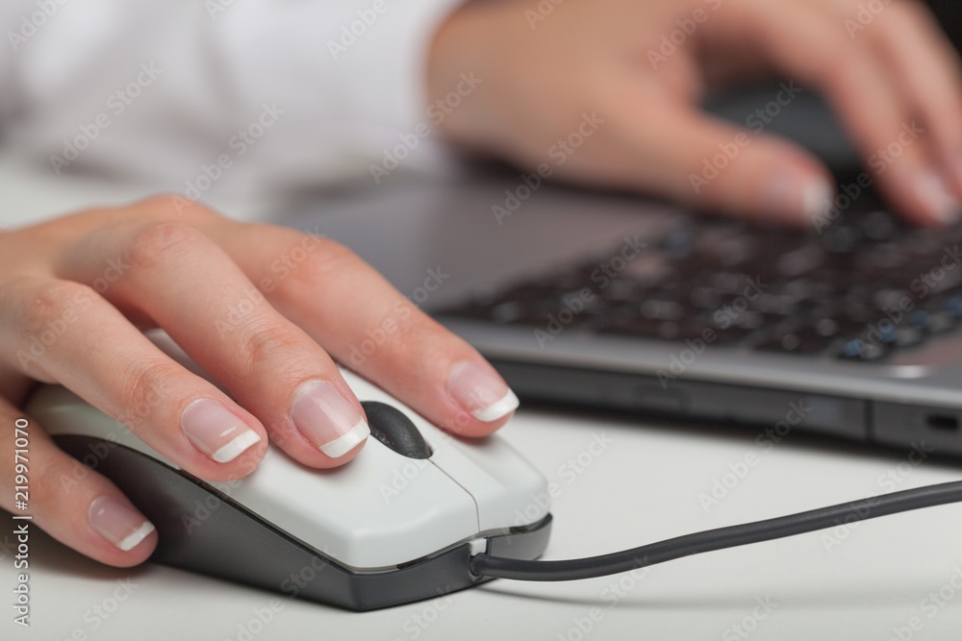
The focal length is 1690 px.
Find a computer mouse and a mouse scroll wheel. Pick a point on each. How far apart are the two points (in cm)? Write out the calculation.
Computer mouse: pixel (326, 513), depth ≈ 30.7 cm
Mouse scroll wheel: pixel (395, 430), depth ≈ 32.7 cm
Offset across the image ≈ 1.8 cm
Depth offset = 32.7 − 30.7 = 2.0 cm
Straight-line distance = √(offset across the image² + depth offset²) = √(1.8² + 2.0²) = 2.7 cm
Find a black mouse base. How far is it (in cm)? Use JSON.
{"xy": [270, 547], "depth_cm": 31.4}
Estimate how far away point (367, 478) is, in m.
0.315
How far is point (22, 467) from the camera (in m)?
0.339
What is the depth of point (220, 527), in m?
0.320
